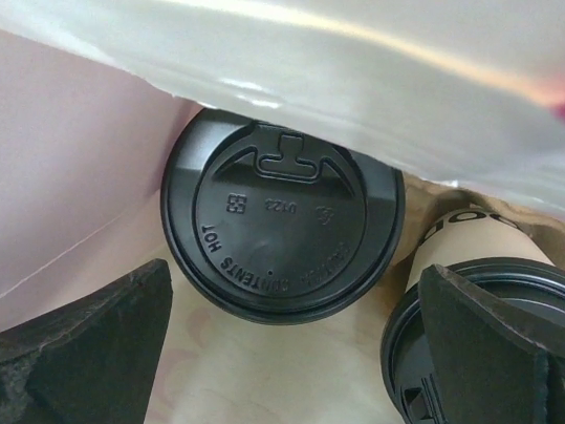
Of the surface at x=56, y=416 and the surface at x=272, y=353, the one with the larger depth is the surface at x=272, y=353.
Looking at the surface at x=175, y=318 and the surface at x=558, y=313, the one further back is the surface at x=175, y=318.
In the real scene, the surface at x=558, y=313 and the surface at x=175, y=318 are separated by 221 mm, point to point.
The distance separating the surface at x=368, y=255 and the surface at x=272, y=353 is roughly 137 mm.
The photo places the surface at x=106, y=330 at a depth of 103 mm.
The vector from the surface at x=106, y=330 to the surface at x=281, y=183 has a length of 105 mm.
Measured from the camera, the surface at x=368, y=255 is 188 mm away.
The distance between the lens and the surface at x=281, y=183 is 192 mm.
